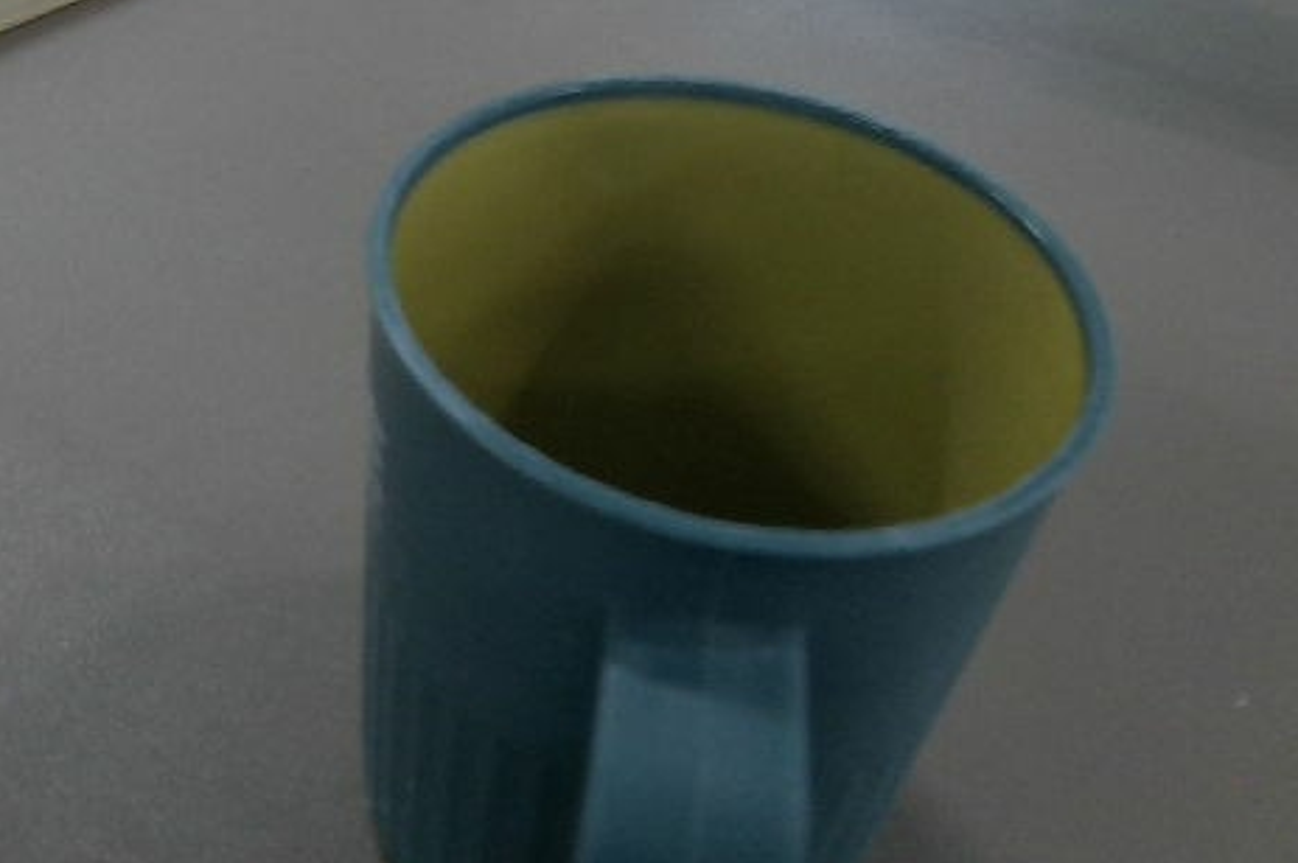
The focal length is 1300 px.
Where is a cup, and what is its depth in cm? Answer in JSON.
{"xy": [741, 385], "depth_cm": 19.6}
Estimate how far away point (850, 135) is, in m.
0.172
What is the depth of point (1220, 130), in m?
0.386
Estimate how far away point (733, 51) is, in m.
0.397
